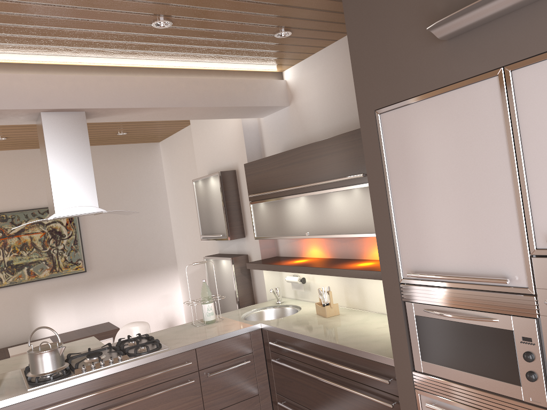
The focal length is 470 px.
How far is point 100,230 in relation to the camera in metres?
5.64

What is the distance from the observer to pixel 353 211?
2.70 meters

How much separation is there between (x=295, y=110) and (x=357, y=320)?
1597 millimetres

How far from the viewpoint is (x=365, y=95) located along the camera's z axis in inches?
83.1

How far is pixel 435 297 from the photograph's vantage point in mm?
1921

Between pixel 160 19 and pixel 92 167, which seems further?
pixel 92 167

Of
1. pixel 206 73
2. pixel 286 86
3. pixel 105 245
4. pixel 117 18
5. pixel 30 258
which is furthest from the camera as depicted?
pixel 105 245

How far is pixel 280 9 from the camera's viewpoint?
8.08 ft

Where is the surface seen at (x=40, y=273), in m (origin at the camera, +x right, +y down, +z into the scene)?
(-2.58, 0.76, 5.26)

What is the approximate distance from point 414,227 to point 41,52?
7.05 feet

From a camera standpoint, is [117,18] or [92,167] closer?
[117,18]

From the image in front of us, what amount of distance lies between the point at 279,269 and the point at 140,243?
295cm

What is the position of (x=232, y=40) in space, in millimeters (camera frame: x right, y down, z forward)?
(-245, -975, 2804)

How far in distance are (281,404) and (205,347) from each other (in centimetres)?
63

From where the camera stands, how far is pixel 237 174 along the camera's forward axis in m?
4.14

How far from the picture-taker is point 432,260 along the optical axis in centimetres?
192

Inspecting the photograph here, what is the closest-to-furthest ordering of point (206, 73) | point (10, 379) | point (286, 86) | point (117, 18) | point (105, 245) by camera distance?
point (117, 18)
point (10, 379)
point (206, 73)
point (286, 86)
point (105, 245)

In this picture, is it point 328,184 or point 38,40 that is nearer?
point 38,40

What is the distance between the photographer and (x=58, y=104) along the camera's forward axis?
9.02ft

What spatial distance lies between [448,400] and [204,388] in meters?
1.62

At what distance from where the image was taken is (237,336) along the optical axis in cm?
316

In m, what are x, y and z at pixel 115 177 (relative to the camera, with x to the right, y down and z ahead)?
(-1.93, -0.34, 5.77)

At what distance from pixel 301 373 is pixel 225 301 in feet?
4.97
